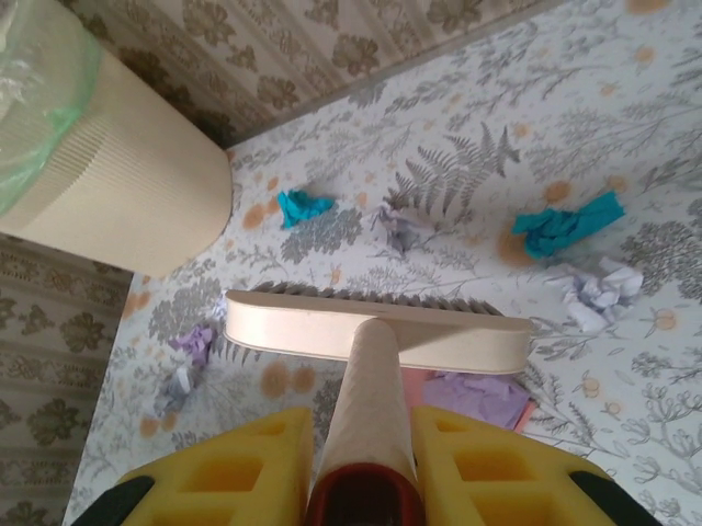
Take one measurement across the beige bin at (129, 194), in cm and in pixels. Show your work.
Physical size ≈ 22.9 cm
Edge pixels: (59, 145), (213, 241)
Apparent size = √((213 - 59)² + (241 - 145)²) = 181 px
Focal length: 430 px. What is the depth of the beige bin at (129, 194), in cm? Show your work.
Depth = focal length · physical size / apparent size = 430 · 22.9 / 181 = 54.4 cm
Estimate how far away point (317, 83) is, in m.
0.629
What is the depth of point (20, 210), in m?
0.480
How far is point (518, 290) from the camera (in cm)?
36.2
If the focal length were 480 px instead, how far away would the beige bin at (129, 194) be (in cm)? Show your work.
Depth = focal length · physical size / apparent size = 480 · 22.9 / 181 = 60.7 cm
